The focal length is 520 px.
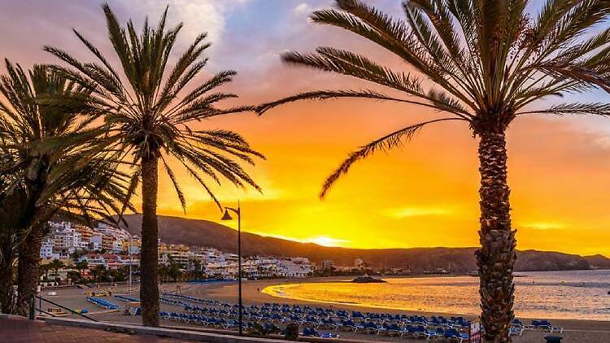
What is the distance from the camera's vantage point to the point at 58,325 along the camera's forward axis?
1416cm

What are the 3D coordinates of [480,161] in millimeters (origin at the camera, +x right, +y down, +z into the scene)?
(3078, -179, 9164)

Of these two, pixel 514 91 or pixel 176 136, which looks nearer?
pixel 514 91

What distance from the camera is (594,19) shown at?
26.9 ft

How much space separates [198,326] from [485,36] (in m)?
23.5

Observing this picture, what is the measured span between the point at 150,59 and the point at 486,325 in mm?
10516

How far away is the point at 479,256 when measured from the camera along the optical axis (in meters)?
8.86

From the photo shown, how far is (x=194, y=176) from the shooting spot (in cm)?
1552

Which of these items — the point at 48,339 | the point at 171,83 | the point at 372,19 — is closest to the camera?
the point at 372,19

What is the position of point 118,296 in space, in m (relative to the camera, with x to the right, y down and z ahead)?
(-18.85, 12.60, 52.69)

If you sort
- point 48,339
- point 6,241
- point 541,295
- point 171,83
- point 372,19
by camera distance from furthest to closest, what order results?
1. point 541,295
2. point 6,241
3. point 171,83
4. point 48,339
5. point 372,19

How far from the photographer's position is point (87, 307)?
1639 inches

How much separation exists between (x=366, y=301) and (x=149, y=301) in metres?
59.3

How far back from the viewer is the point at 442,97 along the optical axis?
1023cm

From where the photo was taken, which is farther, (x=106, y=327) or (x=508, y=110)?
(x=106, y=327)

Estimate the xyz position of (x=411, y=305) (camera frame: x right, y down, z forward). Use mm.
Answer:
(12775, 16104, 62812)

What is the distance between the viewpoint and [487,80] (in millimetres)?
8688

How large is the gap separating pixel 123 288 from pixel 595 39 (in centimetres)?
7885

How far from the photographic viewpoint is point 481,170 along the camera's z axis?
9.09 metres

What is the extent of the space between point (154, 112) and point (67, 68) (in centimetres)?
247

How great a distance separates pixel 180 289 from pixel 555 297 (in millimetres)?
54723

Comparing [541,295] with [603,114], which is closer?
[603,114]

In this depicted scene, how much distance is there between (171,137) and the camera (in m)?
14.3
